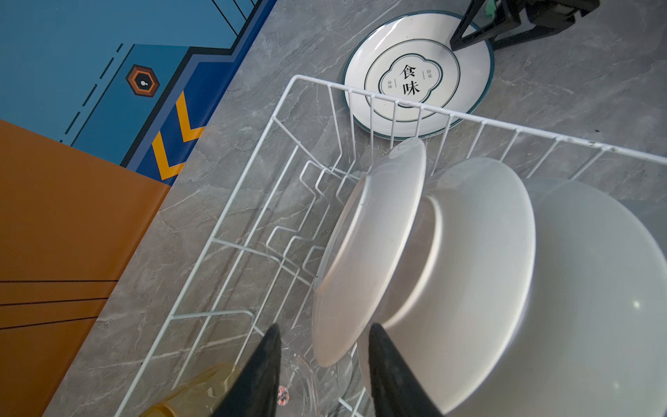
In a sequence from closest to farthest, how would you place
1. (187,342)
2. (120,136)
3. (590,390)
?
(590,390) < (187,342) < (120,136)

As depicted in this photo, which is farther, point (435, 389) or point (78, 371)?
point (78, 371)

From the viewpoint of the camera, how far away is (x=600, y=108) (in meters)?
0.269

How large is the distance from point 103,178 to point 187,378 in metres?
0.328

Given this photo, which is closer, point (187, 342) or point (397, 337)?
point (397, 337)

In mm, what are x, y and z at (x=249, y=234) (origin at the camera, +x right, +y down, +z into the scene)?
(-114, 42, 353)

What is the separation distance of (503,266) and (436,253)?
0.038m

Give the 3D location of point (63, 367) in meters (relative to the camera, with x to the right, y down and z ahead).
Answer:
(-0.495, 0.289, 0.441)

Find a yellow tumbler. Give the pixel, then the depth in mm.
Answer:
[195,393], 252 mm

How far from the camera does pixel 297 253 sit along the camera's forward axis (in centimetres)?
34.1

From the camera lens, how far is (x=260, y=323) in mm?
332

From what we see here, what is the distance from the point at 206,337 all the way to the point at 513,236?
39.9 centimetres

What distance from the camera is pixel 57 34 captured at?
0.970 ft

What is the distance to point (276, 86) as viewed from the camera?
17.24 inches

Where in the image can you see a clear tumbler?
(313, 382)

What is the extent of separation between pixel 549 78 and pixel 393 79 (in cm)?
19.2

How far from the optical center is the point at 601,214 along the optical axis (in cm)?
12.6

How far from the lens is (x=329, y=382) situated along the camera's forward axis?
28.4 centimetres

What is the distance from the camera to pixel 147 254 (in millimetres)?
432
